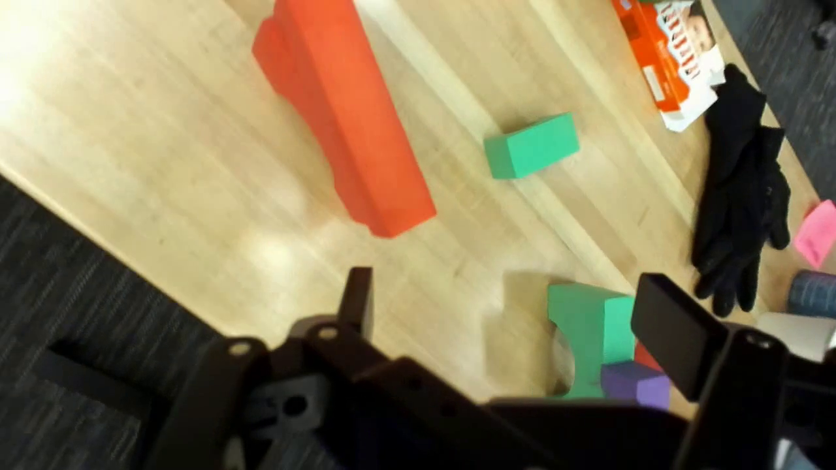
Reading the photo left to right like a line of English text, do you come to the orange box at 669,31 after or before the photo's centre?

After.

Turned upside down by a half turn, would the image show the orange box at 669,31 in its left half?

Yes.

